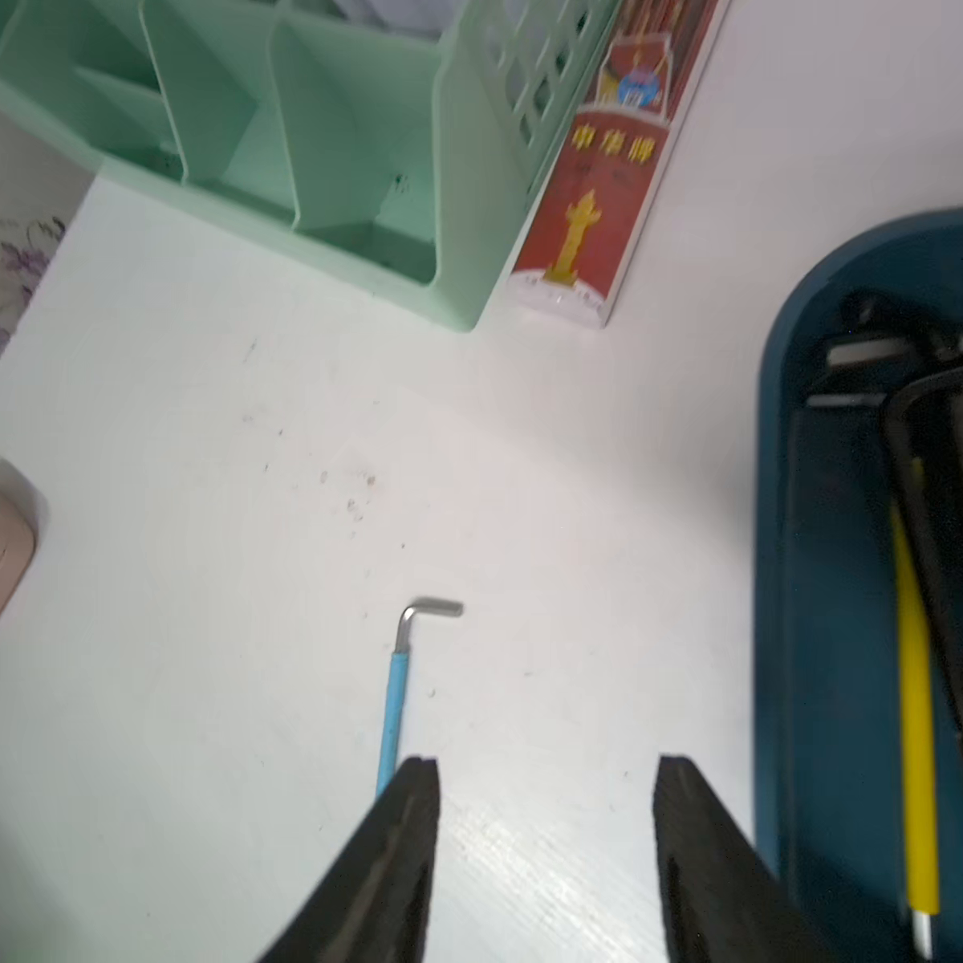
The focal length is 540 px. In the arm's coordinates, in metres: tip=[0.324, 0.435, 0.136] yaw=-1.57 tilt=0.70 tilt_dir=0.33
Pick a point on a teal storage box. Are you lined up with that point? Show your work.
Teal storage box: pixel (356, 145)
Spot straight below the gripper: (619, 679)
Gap right in the picture ≈ -0.124 m
Gap up in the picture ≈ 0.238 m
Picture right, in the arm's axes = (cos(yaw), sin(yaw)) = (cos(-1.57), sin(-1.57)) = (0.001, -1.000)
Picture up, in the arm's axes = (-sin(yaw), cos(yaw)) = (1.000, 0.001)
Move = gap right × picture right + gap up × picture up = -0.124 × (0.001, -1.000) + 0.238 × (1.000, 0.001) = (0.238, 0.124) m
Target = tip + move = (0.324, 0.435) + (0.238, 0.124) = (0.562, 0.559) m
Distance to move = √(0.238² + 0.124²) = 0.268 m
Lined up (within 0.02 m)? 0.268 ≥ 0.02, so no
